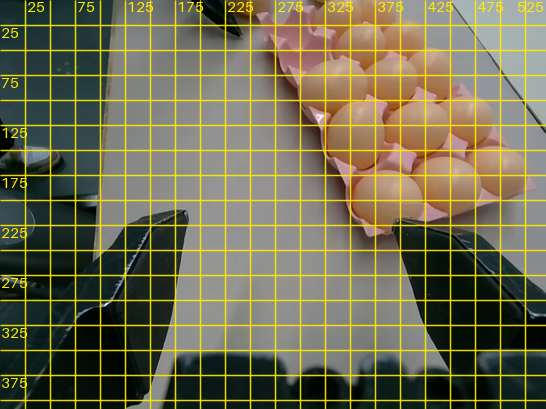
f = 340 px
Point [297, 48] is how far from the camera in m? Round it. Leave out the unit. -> 0.29
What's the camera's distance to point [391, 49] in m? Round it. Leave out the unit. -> 0.28
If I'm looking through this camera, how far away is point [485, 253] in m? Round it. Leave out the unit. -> 0.07
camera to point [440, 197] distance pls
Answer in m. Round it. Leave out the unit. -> 0.21
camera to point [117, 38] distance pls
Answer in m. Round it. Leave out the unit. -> 0.31
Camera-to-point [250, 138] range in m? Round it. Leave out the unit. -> 0.26
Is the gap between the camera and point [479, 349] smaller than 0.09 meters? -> Yes
